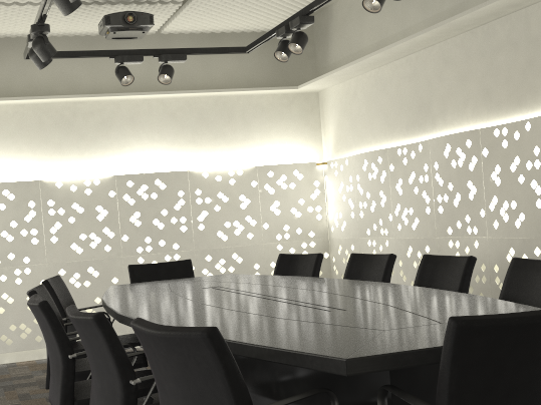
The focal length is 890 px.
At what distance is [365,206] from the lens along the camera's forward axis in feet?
23.2

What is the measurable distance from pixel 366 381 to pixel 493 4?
9.74 feet

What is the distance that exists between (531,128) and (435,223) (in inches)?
46.7

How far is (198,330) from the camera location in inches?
81.6

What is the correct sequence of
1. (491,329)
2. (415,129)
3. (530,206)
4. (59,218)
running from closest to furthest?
1. (491,329)
2. (530,206)
3. (415,129)
4. (59,218)

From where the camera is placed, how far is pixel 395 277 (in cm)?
652

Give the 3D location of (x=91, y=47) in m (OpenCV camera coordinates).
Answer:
(-1.44, -1.25, 7.16)

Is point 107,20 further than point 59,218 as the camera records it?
No

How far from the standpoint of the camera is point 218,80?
7.50 metres

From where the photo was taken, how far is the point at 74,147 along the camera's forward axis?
7.08 metres

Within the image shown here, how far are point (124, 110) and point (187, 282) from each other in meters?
2.61

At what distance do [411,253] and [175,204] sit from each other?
2.01 m

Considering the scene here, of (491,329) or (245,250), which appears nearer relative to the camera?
(491,329)

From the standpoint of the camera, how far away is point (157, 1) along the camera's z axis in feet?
20.0

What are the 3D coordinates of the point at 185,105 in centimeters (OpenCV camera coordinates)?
(-71, -80, 740)

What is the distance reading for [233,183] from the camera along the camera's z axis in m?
7.51

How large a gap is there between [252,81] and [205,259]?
5.17ft

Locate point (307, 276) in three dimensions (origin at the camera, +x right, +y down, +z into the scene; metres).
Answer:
(0.21, 0.43, 5.17)

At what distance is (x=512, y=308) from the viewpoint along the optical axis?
109 inches

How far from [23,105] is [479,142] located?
3.57 metres

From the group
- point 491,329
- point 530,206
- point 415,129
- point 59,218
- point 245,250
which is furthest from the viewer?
point 245,250

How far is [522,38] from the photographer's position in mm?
5070

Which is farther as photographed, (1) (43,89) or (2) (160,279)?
(1) (43,89)
